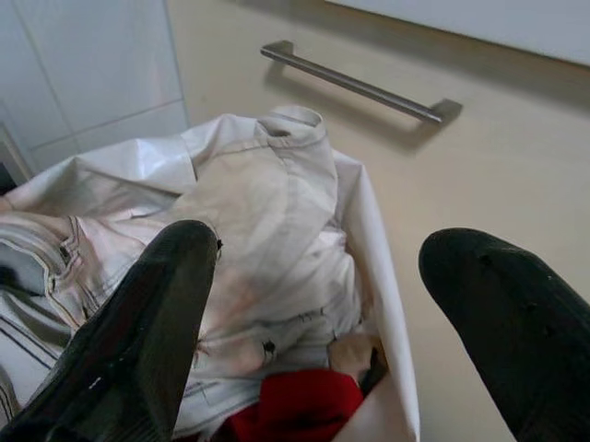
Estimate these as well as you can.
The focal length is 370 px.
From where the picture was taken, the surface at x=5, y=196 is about 29.7 centimetres away.
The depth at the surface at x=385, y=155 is 31.0 centimetres.
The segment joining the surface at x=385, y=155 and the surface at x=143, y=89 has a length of 37.2 centimetres.
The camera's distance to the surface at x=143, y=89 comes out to 51.4 centimetres.
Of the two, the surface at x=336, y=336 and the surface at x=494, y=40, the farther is the surface at x=336, y=336.
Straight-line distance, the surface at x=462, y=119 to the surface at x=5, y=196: 35.1 centimetres.
